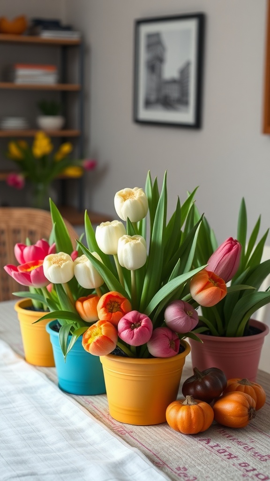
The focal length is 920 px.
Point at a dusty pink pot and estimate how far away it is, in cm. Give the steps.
Location: (230, 353)
Endpoints: (191, 357), (261, 350)
Size in pixels = sqrt((261 - 191)^2 + (357 - 350)^2) = 70 px
Actual size: about 12.9 cm
Distance from the camera = focal length * actual size / size in pixels = 920 * 12.9 / 70 = 169.5 cm
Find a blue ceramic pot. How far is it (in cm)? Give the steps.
Location: (77, 367)
Endpoints: (46, 325), (96, 393)
Size in pixels = sqrt((96 - 46)^2 + (393 - 325)^2) = 84 px
Actual size: about 15.8 cm
Distance from the camera = focal length * actual size / size in pixels = 920 * 15.8 / 84 = 173.0 cm
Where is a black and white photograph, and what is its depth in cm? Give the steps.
Location: (168, 70)
Endpoints: (168, 124), (170, 17)
Size in pixels = sqrt((170 - 168)^2 + (124 - 17)^2) = 107 px
Actual size: about 45.2 cm
Distance from the camera = focal length * actual size / size in pixels = 920 * 45.2 / 107 = 388.6 cm
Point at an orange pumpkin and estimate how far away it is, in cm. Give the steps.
Location: (189, 415)
Endpoints: (166, 415), (213, 416)
Size in pixels = sqrt((213 - 166)^2 + (416 - 415)^2) = 47 px
Actual size: about 8.0 cm
Distance from the camera = focal length * actual size / size in pixels = 920 * 8.0 / 47 = 156.6 cm
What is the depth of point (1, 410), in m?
1.688
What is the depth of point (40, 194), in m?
4.504
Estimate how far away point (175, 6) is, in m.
3.853
